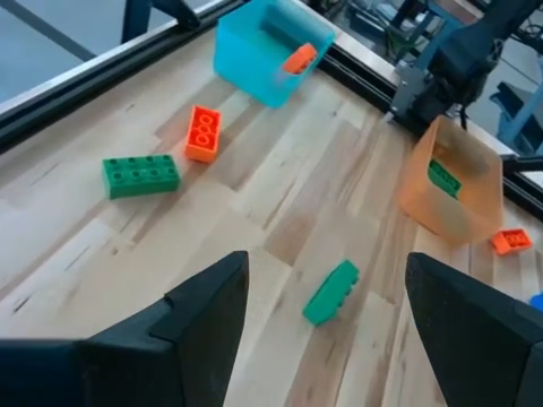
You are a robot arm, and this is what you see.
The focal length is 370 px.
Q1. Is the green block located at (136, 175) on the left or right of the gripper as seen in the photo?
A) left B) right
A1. A

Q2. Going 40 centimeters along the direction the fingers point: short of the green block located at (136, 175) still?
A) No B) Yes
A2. A

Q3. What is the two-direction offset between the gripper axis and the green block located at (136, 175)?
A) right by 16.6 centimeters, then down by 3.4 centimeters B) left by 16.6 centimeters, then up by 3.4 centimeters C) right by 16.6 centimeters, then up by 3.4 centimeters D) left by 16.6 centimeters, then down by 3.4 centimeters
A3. D

